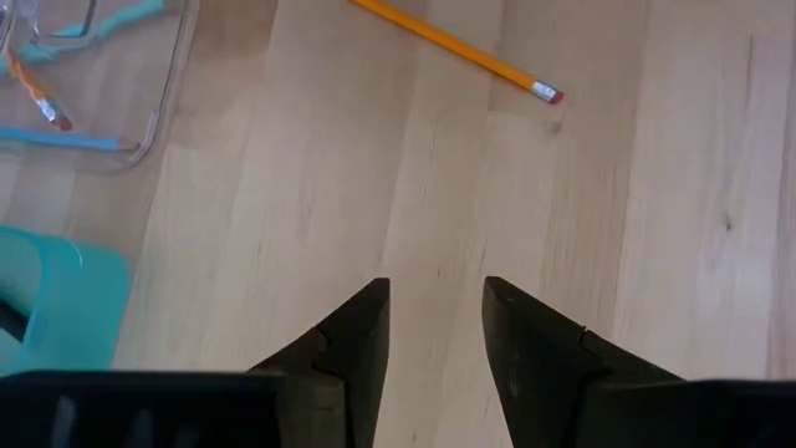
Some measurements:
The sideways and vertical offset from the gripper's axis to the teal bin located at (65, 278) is 16.2cm to the left and 2.7cm down.
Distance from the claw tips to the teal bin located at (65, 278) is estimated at 17.6cm.
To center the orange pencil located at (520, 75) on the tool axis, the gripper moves 6.2cm to the right and 6.0cm up.
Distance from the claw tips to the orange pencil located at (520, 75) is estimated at 18.9cm.
